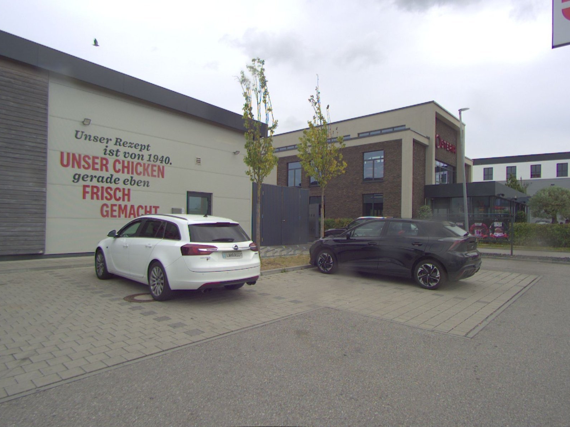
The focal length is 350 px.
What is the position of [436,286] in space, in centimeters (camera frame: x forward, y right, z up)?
(767, 326, -151)

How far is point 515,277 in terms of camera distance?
9050mm

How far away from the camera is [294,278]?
8352mm

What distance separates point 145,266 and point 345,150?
21754 millimetres

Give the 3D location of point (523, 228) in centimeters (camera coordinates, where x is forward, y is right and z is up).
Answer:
(1917, 1266, -79)

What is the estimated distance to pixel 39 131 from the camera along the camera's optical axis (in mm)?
10178

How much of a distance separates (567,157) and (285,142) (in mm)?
65906

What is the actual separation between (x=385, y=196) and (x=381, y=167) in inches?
77.6

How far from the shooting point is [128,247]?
673cm

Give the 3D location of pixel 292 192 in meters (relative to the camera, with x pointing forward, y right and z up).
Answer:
(19.43, 0.42, 1.13)

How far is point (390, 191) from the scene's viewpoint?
78.0 feet

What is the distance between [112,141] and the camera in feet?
39.3

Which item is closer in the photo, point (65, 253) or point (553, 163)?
point (65, 253)

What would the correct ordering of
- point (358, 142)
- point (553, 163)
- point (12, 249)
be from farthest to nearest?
point (553, 163) → point (358, 142) → point (12, 249)

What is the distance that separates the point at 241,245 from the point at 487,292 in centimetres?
509

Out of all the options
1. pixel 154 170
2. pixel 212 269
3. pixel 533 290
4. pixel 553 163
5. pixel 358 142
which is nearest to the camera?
pixel 212 269

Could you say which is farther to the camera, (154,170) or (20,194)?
(154,170)

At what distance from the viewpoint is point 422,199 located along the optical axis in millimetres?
25721

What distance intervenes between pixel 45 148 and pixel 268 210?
998 centimetres

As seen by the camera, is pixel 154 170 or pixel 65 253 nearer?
pixel 65 253

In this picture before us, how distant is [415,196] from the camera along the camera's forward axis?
24824mm

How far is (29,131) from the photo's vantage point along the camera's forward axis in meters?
9.99

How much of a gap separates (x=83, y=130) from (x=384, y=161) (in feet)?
60.9
